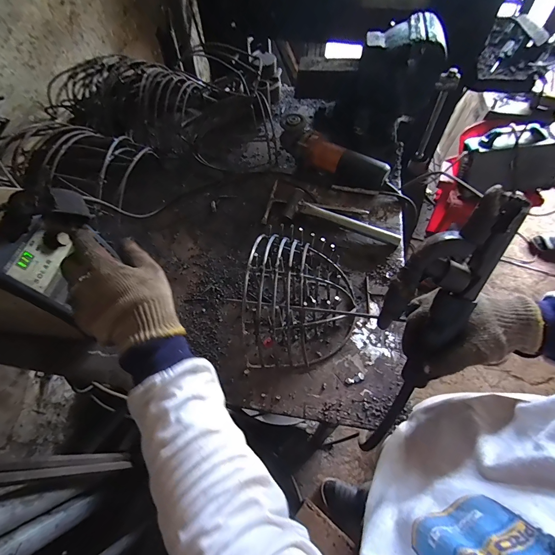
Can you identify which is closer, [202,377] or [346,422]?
[202,377]

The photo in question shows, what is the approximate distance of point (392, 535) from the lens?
25.3cm

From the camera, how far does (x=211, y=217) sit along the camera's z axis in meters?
0.677

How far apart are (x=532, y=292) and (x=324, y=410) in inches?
64.47

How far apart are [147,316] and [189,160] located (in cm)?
54.8

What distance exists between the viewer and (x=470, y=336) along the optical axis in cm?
33.2

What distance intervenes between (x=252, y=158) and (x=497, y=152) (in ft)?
4.020

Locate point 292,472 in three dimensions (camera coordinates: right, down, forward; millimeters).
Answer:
(56, 735, 1159)

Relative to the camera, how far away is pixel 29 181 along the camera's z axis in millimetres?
571

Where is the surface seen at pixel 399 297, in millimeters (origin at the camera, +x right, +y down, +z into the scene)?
(130, 22, 326)

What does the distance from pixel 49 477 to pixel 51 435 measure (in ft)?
0.720

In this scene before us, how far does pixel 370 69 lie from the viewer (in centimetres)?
70.0

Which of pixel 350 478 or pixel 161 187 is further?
pixel 350 478

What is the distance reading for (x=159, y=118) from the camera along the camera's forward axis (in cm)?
72.6

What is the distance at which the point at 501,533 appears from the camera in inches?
7.18

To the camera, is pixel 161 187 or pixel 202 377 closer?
pixel 202 377

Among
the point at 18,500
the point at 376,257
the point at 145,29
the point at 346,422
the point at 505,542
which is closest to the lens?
the point at 505,542

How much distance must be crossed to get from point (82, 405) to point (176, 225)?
2.945 feet

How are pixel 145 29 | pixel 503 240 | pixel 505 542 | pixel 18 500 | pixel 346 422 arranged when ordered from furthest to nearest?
pixel 145 29 > pixel 18 500 > pixel 346 422 > pixel 503 240 > pixel 505 542

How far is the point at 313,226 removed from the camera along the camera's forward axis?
648 millimetres

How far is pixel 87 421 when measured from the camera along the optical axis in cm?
115.6

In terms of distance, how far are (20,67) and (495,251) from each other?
3.494ft

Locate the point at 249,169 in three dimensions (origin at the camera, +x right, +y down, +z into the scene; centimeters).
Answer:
(-6.8, -26.6, 75.5)
